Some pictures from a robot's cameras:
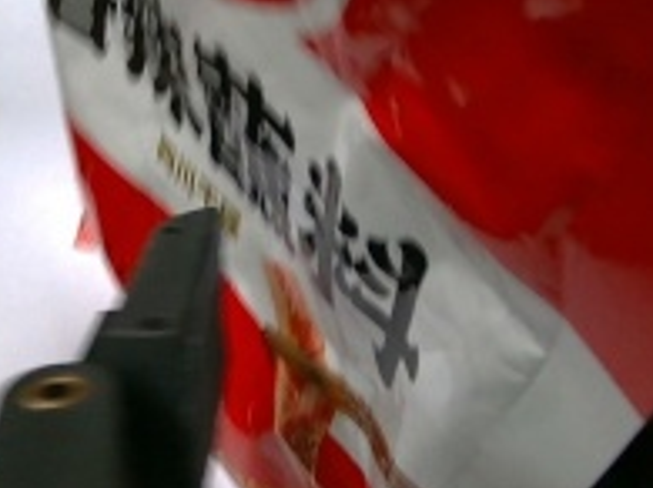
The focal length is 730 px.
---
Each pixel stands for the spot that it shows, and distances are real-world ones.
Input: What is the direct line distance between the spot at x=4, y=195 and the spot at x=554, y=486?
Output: 25.9 centimeters.
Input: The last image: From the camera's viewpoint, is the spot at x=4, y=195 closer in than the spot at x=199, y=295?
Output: No.
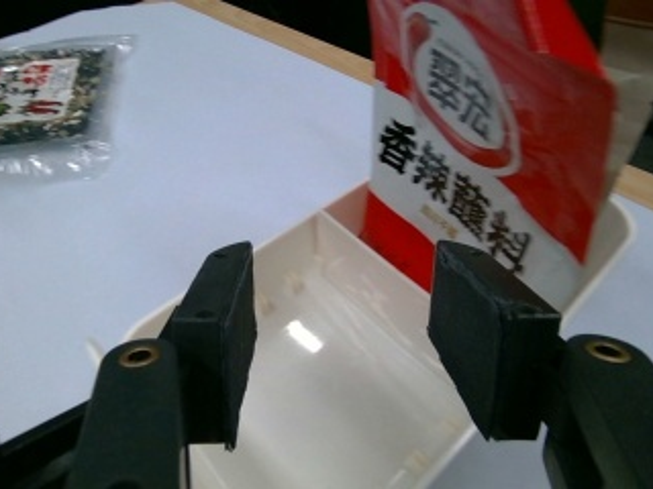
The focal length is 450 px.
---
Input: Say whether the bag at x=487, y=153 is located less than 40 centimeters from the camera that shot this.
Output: Yes.
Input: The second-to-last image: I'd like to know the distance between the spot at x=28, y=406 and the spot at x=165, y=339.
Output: 1.6 centimeters.
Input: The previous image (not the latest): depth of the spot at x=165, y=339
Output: 7.5 centimeters.
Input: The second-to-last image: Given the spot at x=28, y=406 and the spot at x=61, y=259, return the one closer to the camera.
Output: The spot at x=28, y=406.
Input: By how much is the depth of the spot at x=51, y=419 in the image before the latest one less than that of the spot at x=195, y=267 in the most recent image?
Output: 24.7 centimeters.
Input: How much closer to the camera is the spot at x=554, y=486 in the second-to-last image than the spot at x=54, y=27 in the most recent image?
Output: 48.9 centimeters.
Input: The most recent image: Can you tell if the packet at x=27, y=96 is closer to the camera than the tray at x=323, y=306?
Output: No.
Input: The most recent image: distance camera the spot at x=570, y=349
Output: 7.0 centimeters.
